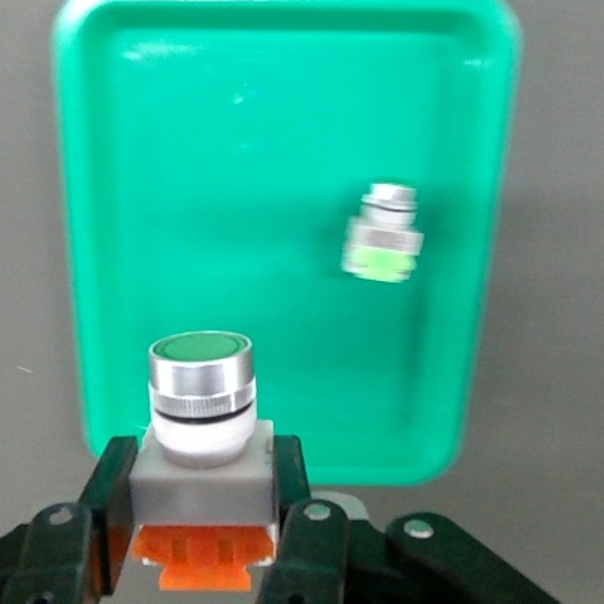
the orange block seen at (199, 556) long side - 31 millimeters
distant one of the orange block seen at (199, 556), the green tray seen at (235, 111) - the green tray
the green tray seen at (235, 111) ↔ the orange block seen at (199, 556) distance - 274 millimeters
